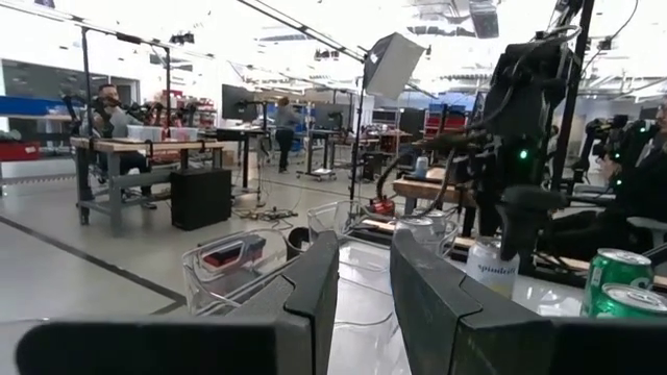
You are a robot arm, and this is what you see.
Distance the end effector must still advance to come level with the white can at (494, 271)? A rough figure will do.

approx. 0.27 metres

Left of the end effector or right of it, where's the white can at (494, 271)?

right

